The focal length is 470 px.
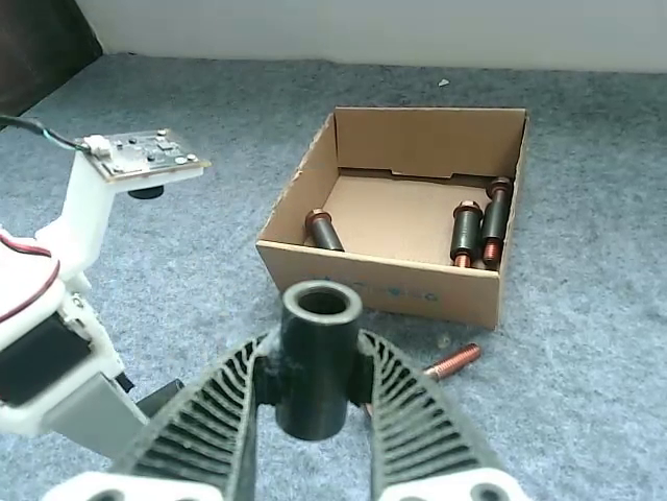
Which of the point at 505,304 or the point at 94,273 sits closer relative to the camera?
the point at 505,304

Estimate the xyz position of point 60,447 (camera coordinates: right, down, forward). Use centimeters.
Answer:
(-17.6, 12.1, 29.1)

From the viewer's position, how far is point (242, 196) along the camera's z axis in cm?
42.0

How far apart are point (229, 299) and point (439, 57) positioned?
338mm

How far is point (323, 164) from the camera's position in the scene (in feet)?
1.24

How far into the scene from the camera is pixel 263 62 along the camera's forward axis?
58.9 centimetres

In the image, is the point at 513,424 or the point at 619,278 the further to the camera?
the point at 619,278

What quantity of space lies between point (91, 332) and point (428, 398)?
0.474ft

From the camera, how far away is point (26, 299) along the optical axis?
16.4 centimetres

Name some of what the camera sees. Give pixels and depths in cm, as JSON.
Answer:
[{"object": "cardboard box", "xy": [375, 277], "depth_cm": 28.2}, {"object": "black sleeve", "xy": [317, 354], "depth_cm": 10.3}]

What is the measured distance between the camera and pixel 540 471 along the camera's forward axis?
0.23 metres

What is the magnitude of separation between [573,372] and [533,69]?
321mm

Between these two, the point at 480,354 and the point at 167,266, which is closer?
the point at 480,354

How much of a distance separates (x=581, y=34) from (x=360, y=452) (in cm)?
40.4

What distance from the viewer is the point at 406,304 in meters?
0.29

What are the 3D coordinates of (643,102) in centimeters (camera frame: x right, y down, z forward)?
(24.9, -12.4, 39.4)

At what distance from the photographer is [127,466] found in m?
0.08

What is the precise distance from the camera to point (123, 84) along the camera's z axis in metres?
0.64
